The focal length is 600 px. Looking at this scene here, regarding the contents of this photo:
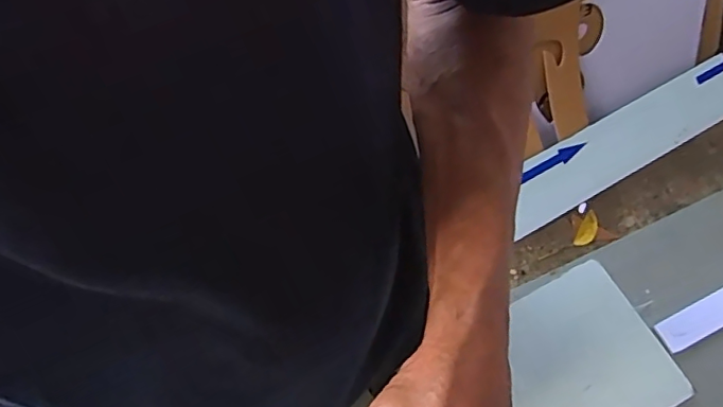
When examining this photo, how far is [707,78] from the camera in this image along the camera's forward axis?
1.455 metres

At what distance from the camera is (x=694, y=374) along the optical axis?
453mm

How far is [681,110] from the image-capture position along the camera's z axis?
146.1 centimetres

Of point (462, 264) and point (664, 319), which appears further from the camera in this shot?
point (664, 319)

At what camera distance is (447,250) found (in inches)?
11.07

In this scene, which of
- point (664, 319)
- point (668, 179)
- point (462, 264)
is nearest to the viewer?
point (462, 264)

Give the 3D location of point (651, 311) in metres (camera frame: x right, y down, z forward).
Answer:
(0.250, 0.093, 0.482)

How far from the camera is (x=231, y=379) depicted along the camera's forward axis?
28.6 cm

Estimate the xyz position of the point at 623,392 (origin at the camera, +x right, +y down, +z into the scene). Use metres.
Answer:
(0.215, 0.155, 0.454)

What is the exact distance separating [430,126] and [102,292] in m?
0.184

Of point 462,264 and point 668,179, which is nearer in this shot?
point 462,264

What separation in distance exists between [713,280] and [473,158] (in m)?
0.332

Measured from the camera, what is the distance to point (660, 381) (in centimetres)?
45.1

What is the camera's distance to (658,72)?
1.514 m

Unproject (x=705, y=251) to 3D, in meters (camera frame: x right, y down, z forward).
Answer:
(0.311, 0.044, 0.507)

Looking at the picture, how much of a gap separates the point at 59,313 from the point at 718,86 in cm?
165.4

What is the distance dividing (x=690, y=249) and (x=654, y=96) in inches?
45.04

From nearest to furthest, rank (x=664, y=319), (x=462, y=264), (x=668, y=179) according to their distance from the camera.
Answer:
(x=462, y=264), (x=664, y=319), (x=668, y=179)

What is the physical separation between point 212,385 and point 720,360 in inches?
16.21

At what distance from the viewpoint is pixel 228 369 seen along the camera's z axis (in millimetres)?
282

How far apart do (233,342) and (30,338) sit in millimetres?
78

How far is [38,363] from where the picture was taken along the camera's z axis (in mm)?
251
